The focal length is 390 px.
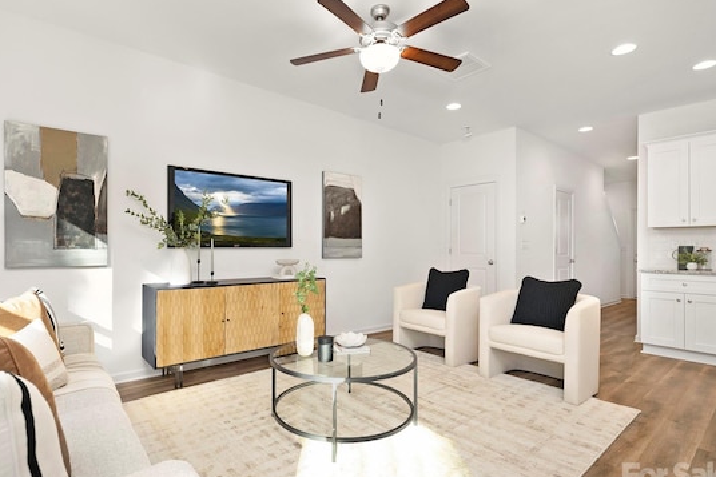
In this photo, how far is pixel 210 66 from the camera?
11.6 feet

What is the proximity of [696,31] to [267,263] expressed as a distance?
3987mm

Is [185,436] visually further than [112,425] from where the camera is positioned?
Yes

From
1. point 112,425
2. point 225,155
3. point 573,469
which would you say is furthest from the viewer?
point 225,155

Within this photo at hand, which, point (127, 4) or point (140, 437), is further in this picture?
point (127, 4)

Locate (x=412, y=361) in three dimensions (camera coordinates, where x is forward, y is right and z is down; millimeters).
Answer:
(2345, 318, 741)

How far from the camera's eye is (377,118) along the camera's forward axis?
5043 mm

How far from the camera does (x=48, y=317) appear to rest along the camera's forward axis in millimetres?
1914

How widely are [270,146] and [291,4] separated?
5.39 ft

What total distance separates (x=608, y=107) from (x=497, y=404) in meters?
3.75

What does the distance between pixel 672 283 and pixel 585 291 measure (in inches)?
112

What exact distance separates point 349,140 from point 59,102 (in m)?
2.98

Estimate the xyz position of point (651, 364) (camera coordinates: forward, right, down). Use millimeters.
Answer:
(3959, 2836, 1231)

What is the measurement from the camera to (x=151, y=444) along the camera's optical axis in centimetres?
206

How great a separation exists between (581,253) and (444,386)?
5.05 meters

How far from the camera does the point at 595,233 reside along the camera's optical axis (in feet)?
24.2

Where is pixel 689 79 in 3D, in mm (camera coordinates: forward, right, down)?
(3991, 3114, -1488)

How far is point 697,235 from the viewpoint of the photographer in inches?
183

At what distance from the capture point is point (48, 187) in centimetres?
275

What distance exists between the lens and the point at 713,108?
4.53m

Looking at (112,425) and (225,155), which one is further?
(225,155)

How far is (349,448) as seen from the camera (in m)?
2.08

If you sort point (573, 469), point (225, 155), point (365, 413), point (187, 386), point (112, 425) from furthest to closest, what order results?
point (225, 155)
point (187, 386)
point (365, 413)
point (573, 469)
point (112, 425)
